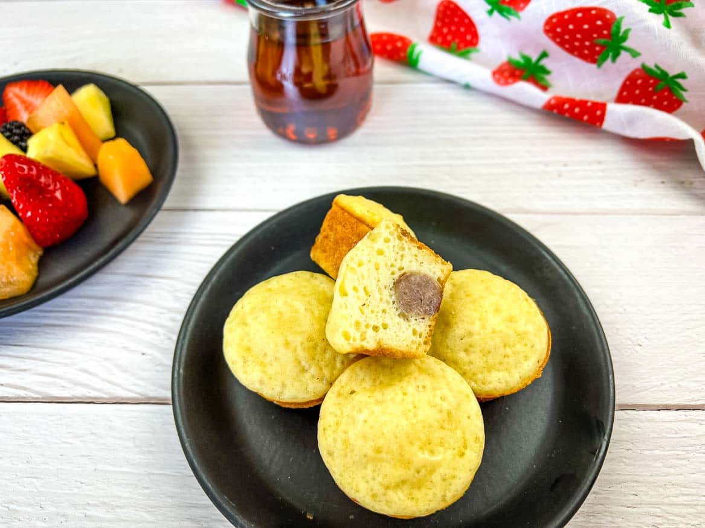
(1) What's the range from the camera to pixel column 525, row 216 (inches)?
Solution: About 14.6 inches
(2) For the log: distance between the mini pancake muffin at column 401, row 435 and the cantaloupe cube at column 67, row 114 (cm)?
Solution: About 22.3 centimeters
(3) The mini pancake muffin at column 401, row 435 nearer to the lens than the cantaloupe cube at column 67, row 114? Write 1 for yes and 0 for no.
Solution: 1
